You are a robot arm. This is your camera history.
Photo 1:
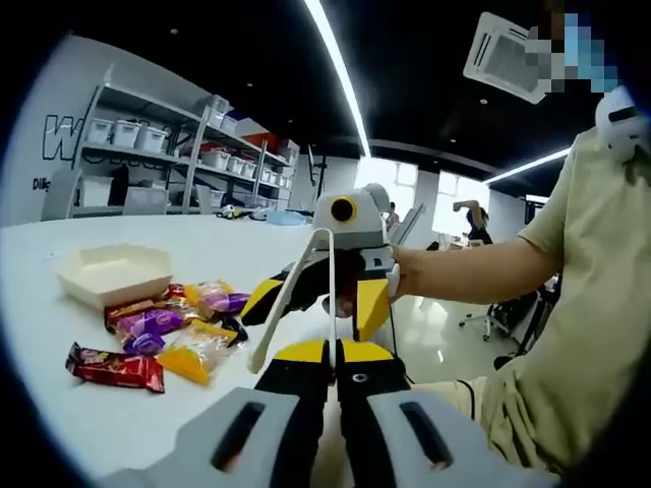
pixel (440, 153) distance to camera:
419 centimeters
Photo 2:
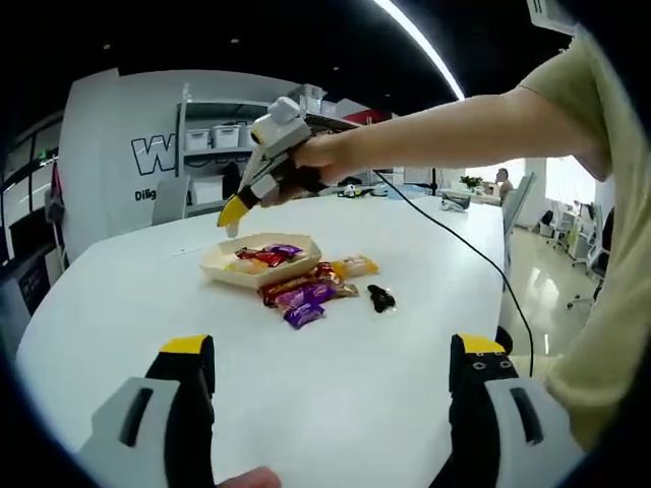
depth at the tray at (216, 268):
29 centimeters
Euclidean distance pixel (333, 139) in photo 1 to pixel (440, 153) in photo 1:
259 centimeters
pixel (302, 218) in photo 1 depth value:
173 centimeters
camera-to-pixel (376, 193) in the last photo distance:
150 centimeters
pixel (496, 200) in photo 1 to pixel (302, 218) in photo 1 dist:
530 centimeters
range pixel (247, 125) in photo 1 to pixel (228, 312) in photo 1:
420 centimeters
